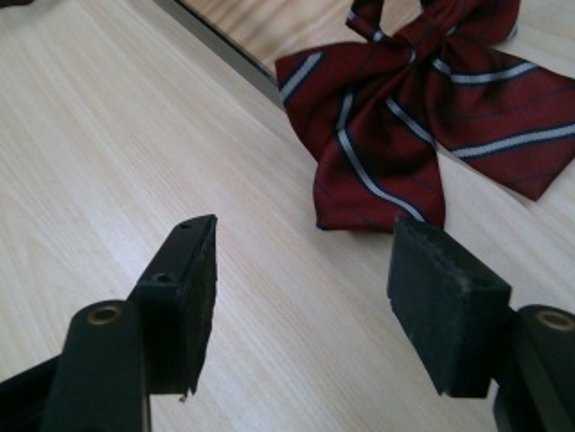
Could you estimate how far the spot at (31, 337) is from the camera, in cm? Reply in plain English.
21 centimetres.
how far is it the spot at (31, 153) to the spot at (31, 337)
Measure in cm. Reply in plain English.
~11 centimetres
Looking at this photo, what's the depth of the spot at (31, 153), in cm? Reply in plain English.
Approximately 24 centimetres.
